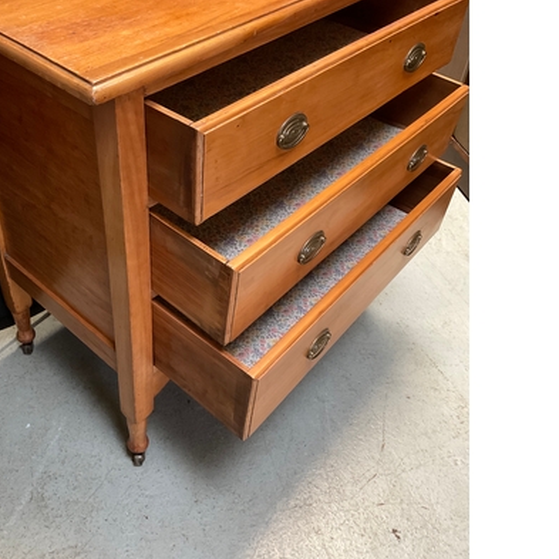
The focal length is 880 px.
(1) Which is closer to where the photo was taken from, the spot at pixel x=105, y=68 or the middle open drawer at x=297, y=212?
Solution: spot at pixel x=105, y=68
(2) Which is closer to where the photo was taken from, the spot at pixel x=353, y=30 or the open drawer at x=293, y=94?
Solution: open drawer at x=293, y=94
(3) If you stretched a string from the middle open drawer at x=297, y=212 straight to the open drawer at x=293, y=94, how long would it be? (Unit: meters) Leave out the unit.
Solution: 0.26
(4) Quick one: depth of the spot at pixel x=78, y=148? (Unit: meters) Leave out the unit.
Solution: 1.67
